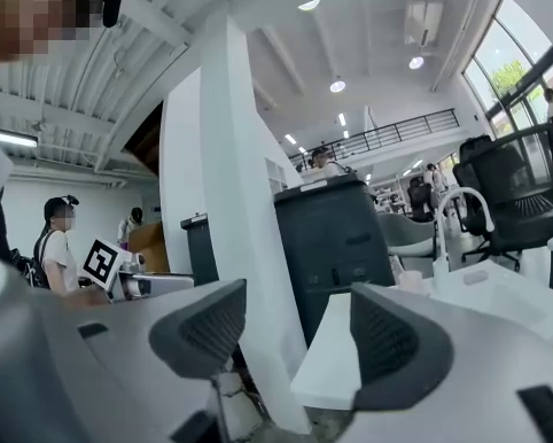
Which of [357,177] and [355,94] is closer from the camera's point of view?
[357,177]

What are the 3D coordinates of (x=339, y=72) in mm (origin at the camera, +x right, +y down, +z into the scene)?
(1821, -4497, 3880)

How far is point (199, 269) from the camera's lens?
3.839ft

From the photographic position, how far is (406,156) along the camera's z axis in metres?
4.547

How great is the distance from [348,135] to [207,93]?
645.7 centimetres

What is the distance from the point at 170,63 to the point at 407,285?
6.993 feet

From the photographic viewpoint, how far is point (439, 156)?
14.262 feet

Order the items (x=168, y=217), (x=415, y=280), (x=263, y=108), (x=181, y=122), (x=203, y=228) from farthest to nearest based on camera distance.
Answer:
(x=263, y=108) > (x=181, y=122) > (x=168, y=217) > (x=203, y=228) > (x=415, y=280)

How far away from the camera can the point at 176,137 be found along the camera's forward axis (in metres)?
1.365

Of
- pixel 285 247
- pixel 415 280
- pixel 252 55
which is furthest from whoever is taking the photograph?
pixel 252 55

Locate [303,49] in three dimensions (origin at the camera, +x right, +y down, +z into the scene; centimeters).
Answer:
(57.7, -438.5, 313.3)

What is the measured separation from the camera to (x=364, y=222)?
0.756m

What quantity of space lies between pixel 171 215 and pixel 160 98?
1.247 m

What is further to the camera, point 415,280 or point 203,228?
point 203,228

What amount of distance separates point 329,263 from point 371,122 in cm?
650.1

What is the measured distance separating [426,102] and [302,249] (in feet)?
23.380

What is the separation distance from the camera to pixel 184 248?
1320 millimetres

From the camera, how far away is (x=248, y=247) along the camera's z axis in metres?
0.652

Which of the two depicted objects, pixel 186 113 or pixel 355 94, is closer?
pixel 186 113

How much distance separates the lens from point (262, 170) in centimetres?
81.7

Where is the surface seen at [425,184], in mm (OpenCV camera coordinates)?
(2573, -579, 2321)

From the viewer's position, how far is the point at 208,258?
1.123 m

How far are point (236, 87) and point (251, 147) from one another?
0.336 meters
